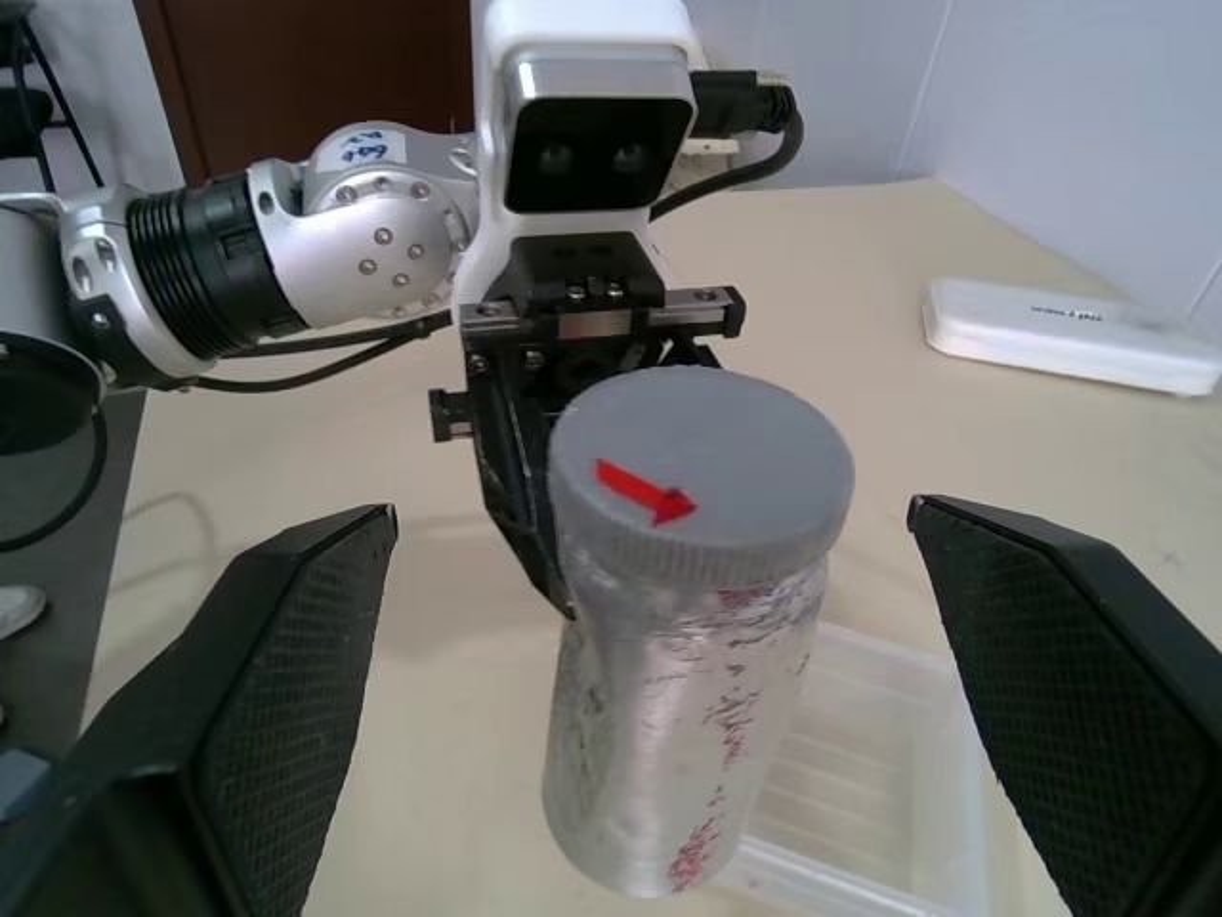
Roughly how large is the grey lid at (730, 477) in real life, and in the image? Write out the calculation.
True size ≈ 4.7 cm
Edge pixels: (550, 477), (852, 477)
Size in pixels = 852 − 550 = 302 px
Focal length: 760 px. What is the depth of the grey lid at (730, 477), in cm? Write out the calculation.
Depth = focal length × true size / size in pixels = 760 × 4.7 / 302 = 11.8 cm
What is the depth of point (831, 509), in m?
0.112
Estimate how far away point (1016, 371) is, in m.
0.561
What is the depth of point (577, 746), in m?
0.152
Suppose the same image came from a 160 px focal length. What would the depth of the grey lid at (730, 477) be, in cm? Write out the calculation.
Depth = focal length × true size / size in pixels = 160 × 4.7 / 302 = 2.5 cm
